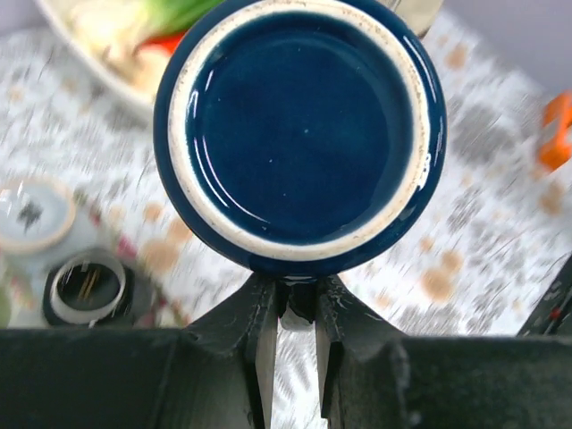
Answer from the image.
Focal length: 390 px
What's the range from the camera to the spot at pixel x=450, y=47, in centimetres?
70.8
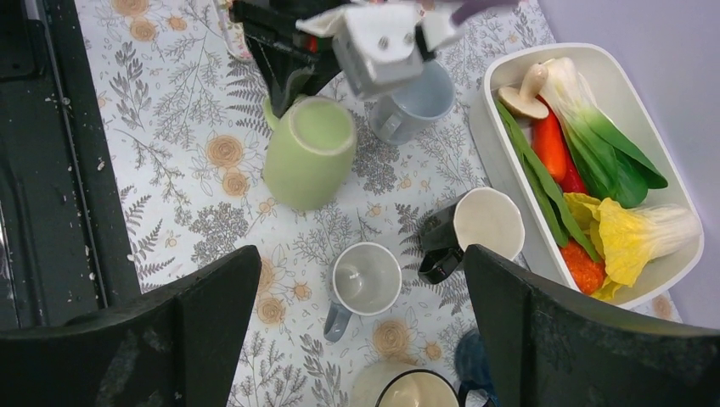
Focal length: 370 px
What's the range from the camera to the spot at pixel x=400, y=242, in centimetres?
46.1
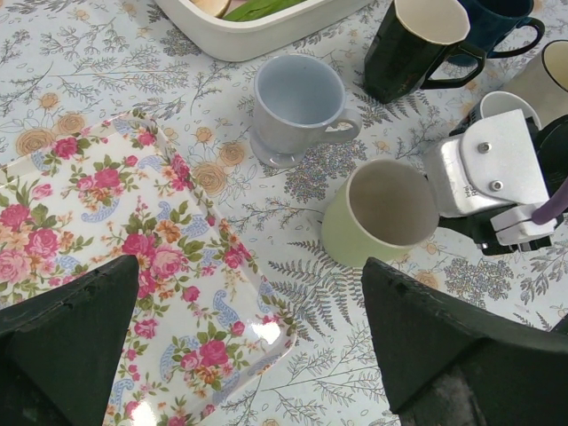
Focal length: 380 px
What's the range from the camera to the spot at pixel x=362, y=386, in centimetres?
35.9
